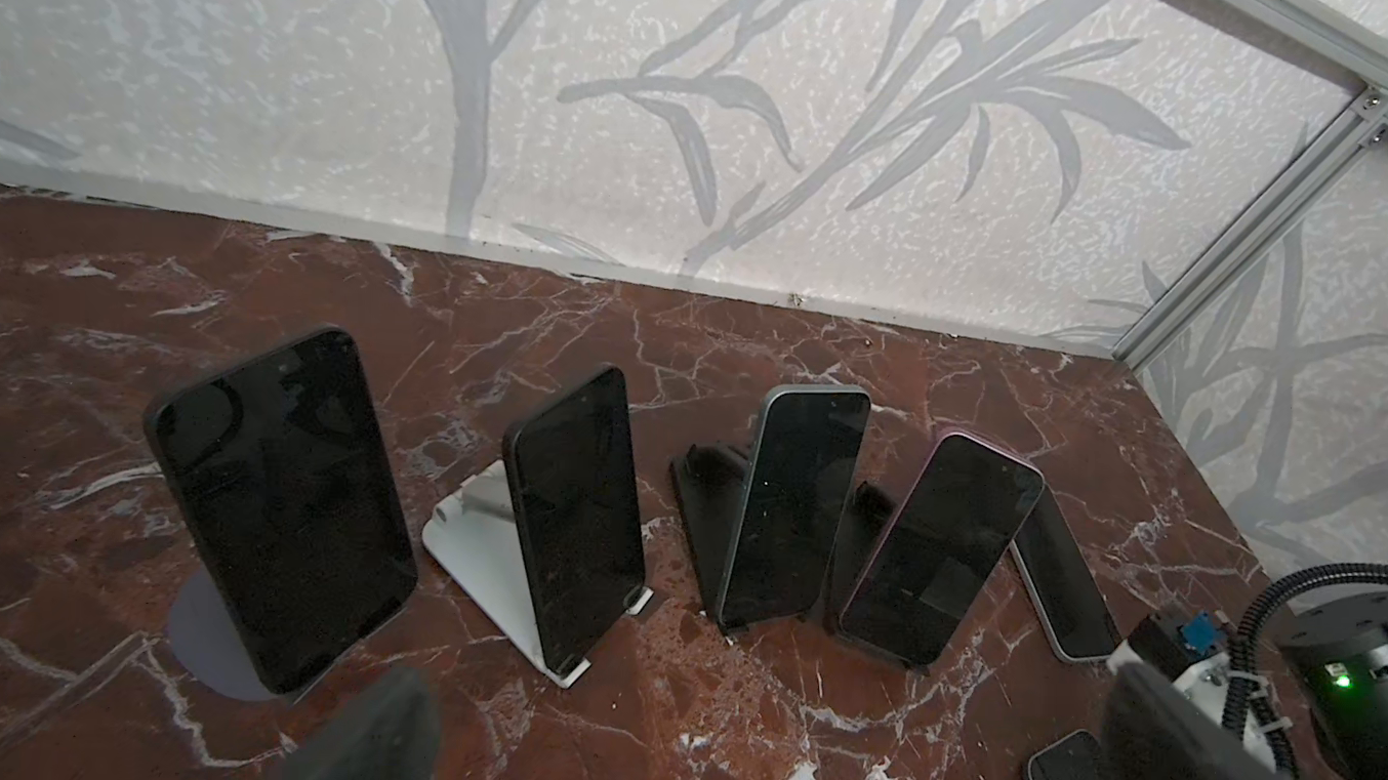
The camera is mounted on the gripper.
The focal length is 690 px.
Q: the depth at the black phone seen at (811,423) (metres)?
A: 0.387 metres
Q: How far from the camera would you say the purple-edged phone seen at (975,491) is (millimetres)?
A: 411 millimetres
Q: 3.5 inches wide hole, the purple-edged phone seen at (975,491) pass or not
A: yes
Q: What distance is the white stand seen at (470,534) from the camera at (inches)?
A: 15.5 inches
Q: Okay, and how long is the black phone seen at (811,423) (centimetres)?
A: 14.7 centimetres
